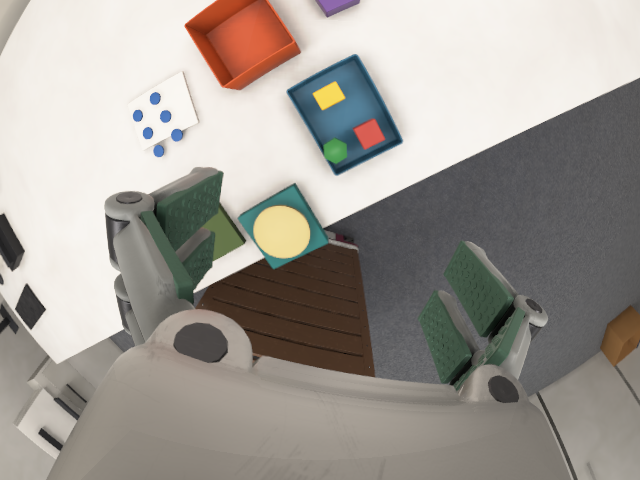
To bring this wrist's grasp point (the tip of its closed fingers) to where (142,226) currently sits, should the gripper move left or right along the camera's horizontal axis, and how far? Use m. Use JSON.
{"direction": "left", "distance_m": 0.050}

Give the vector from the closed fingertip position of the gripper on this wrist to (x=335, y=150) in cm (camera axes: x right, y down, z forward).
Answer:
(1.9, -15.3, 31.4)

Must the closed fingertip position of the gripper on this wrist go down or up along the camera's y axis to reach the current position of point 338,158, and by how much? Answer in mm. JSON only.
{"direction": "up", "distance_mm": 142}

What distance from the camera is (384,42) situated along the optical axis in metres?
0.42

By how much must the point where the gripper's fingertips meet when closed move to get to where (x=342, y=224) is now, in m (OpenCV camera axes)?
(0.106, -0.084, 1.258)

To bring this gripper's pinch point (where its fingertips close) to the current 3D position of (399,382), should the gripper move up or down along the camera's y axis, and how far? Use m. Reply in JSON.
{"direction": "down", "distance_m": 0.019}

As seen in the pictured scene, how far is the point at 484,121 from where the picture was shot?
1.535 ft

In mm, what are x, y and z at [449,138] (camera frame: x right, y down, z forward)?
(258, -202, 491)

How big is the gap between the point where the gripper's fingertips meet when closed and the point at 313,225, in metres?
0.43

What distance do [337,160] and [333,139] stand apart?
36mm

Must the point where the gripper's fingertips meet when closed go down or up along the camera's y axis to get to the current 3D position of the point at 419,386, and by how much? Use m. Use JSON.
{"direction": "down", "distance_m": 0.020}

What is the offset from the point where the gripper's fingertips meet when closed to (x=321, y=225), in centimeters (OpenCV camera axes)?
(-0.3, -3.7, 46.0)

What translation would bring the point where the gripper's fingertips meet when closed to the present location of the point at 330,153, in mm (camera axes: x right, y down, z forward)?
(11, -149, 318)

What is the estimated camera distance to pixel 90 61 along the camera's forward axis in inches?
16.43

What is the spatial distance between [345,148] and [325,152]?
1.34 inches

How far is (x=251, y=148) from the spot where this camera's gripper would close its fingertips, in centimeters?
45.8

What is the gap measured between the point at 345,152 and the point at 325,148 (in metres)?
0.03

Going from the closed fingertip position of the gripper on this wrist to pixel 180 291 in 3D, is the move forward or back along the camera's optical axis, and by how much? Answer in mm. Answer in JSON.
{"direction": "back", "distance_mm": 81}

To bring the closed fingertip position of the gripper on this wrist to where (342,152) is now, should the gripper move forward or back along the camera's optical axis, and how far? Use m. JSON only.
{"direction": "forward", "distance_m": 0.317}

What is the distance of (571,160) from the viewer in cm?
112.6
